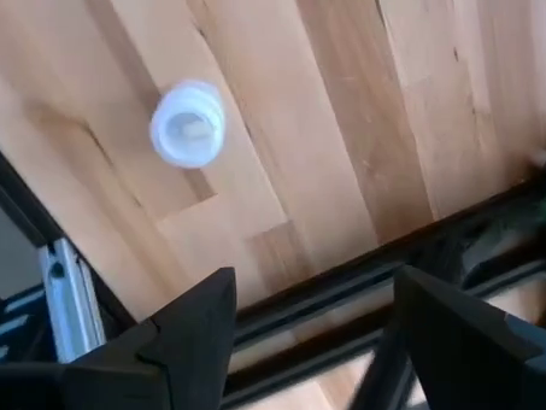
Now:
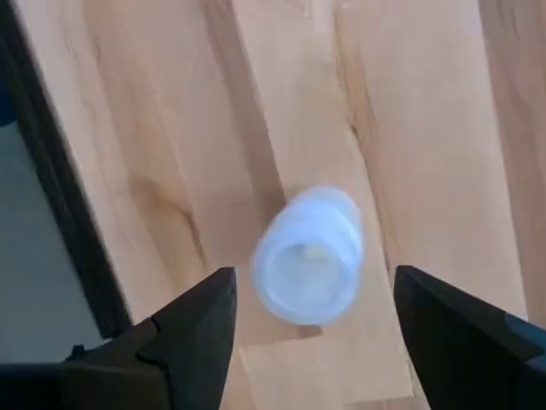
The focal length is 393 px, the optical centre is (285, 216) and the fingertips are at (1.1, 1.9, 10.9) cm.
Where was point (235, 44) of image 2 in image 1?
out of view
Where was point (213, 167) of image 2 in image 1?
[95, 78]
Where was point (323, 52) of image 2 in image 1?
out of view
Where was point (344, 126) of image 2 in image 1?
[192, 28]
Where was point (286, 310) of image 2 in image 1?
[179, 160]
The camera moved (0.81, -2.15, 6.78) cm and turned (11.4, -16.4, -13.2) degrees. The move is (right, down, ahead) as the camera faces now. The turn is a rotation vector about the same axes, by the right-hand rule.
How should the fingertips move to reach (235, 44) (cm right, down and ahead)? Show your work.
In image 1: out of view, so can't triangulate
Estimated depth ≈ 15.9 cm
Right of the camera = (x - centre x) * depth / focal length = (235 - 285) * 15.9 / 393 = -2.0 cm
Down from the camera = (y - centre y) * depth / focal length = (44 - 216) * 15.9 / 393 = -7.0 cm
Offset = (right, down, depth) - fingertips = (-2.0, -7.0, 15.9) - (1.1, 1.9, 10.9) = (-3.1, -8.9, 5.0) cm
Would the fingertips close on that exact spot? no
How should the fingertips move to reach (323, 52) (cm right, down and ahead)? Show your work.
In image 1: out of view, so can't triangulate
Estimated depth ≈ 15.5 cm
Right of the camera = (x - centre x) * depth / focal length = (323 - 285) * 15.5 / 393 = 1.5 cm
Down from the camera = (y - centre y) * depth / focal length = (52 - 216) * 15.5 / 393 = -6.5 cm
Offset = (right, down, depth) - fingertips = (1.5, -6.5, 15.5) - (1.1, 1.9, 10.9) = (0.4, -8.4, 4.6) cm
Would the fingertips close on that exact spot? no
